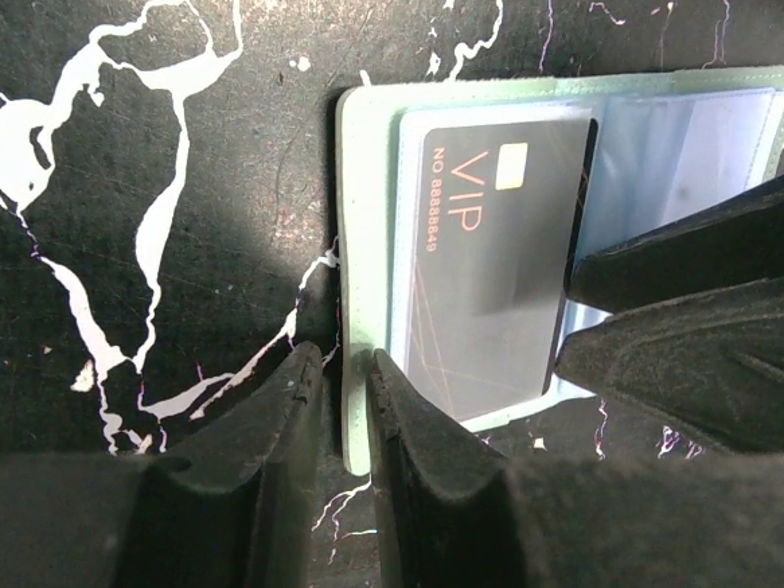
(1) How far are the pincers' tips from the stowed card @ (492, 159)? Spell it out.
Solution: Six centimetres
